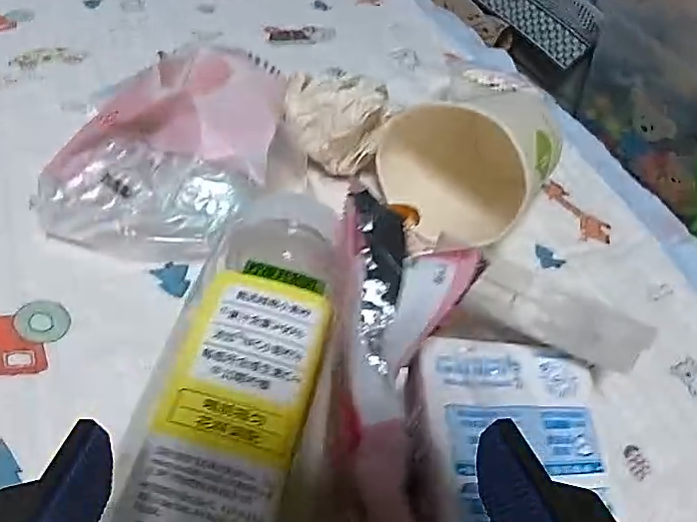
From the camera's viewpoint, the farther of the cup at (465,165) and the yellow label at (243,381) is the cup.
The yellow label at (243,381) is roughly 4cm across.
